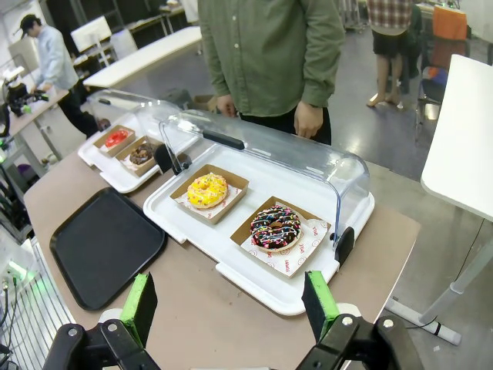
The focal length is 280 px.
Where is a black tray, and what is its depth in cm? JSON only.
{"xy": [106, 242], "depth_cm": 61.1}
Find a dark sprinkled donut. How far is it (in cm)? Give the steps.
Location: (276, 227)
Edges: (253, 237), (298, 218)
Apparent size = √((298 − 253)² + (237 − 218)²) = 49 px
Actual size ≈ 9.0 cm
Depth = focal length × actual size ÷ apparent size = 280 × 9.0 ÷ 49 = 51.4 cm
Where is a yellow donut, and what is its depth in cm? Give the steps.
Location: (208, 190)
Edges: (190, 200), (225, 182)
Apparent size = √((225 − 190)² + (200 − 182)²) = 39 px
Actual size ≈ 9.0 cm
Depth = focal length × actual size ÷ apparent size = 280 × 9.0 ÷ 39 = 64.6 cm
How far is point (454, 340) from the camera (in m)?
0.831
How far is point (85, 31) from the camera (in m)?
3.202
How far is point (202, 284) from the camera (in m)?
0.494
